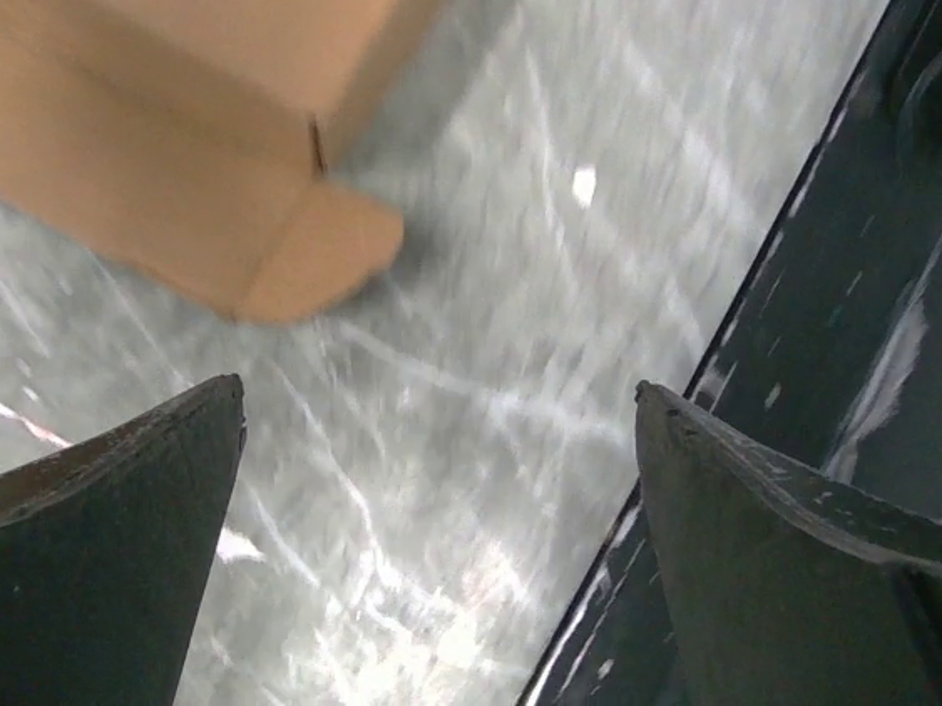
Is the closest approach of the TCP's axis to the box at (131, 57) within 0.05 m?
no
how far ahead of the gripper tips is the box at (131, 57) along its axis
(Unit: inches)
4 in
